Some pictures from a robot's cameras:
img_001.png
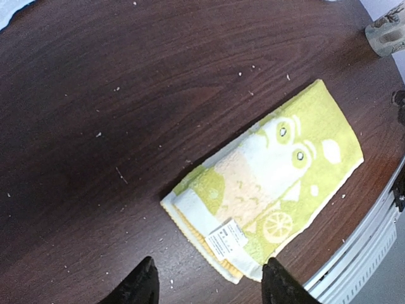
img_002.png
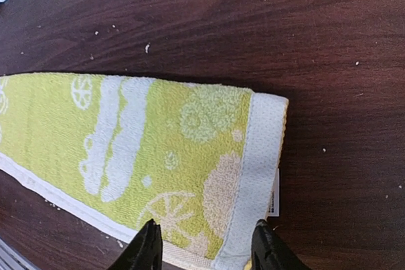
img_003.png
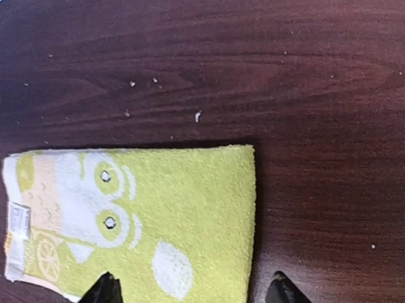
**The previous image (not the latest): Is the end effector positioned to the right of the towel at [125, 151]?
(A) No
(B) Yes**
B

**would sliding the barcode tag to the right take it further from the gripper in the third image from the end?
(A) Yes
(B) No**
A

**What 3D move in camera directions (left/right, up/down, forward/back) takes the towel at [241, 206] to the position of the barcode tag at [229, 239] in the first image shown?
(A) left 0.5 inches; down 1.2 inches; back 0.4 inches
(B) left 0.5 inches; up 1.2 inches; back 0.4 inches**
A

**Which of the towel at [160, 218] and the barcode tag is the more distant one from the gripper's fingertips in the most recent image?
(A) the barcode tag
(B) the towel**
A

